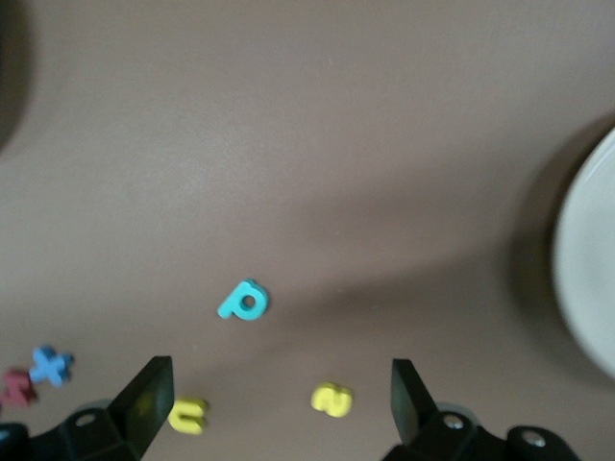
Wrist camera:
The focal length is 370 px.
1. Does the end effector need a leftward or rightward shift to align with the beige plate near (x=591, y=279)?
I'd say right.
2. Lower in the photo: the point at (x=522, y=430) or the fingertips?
The point at (x=522, y=430) is lower in the photo.
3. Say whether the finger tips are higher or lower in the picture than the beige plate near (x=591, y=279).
In the picture, the finger tips appear lower than the beige plate near (x=591, y=279).
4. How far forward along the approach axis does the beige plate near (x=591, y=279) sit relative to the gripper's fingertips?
That'd be 7.5 cm.
